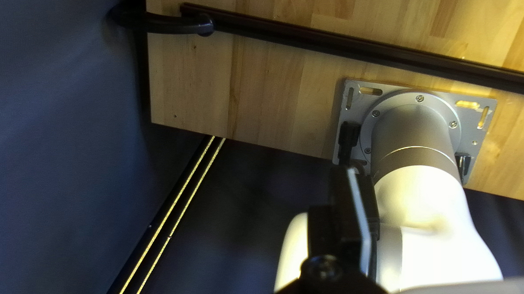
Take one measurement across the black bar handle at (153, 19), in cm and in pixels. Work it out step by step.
Physical span ~ 12.0 cm
Opposite edges: (108, 13), (214, 28)
Span in the image = sqrt((214 - 108)**2 + (28 - 13)**2) = 107 px
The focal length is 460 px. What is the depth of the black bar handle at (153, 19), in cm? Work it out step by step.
Depth = focal length * physical span / span in the image = 460 * 12.0 / 107 = 51.6 cm
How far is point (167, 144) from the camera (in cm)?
78.6
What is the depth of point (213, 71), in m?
0.58
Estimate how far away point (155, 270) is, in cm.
76.3
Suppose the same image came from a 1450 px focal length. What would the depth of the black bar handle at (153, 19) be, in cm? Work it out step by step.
Depth = focal length * physical span / span in the image = 1450 * 12.0 / 107 = 162.6 cm
